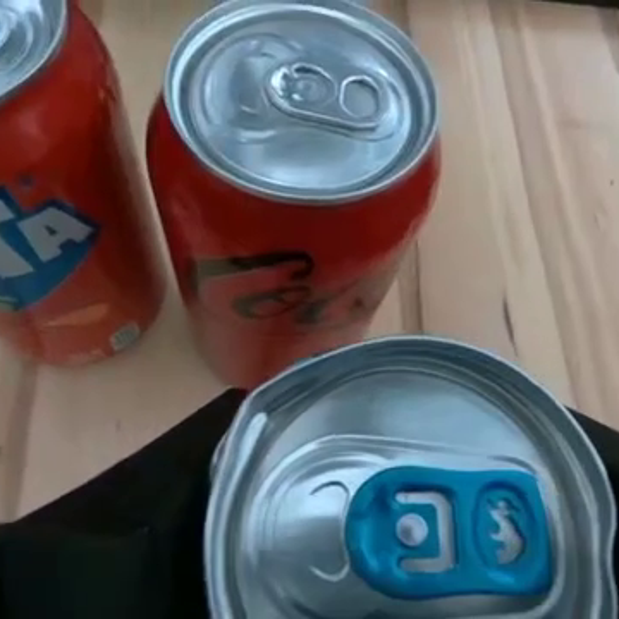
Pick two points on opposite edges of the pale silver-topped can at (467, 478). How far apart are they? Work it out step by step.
Real size ≈ 5.0 cm
Opposite edges: (214, 478), (607, 478)
Size in the image = 607 − 214 = 393 px
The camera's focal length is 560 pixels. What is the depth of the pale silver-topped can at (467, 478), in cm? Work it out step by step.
Depth = focal length × real size ÷ size in the image = 560 × 5.0 ÷ 393 = 7.1 cm
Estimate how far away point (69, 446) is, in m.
0.192
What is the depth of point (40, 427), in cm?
19.3
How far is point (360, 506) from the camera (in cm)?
6.6
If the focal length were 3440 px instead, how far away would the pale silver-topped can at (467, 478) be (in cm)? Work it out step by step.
Depth = focal length × real size ÷ size in the image = 3440 × 5.0 ÷ 393 = 43.8 cm
